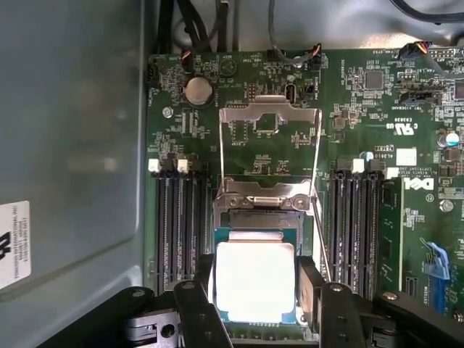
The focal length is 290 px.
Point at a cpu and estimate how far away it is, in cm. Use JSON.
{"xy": [254, 270], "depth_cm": 15.3}
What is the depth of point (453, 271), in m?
0.176
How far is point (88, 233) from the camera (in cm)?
15.1
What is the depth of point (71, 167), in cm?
13.5
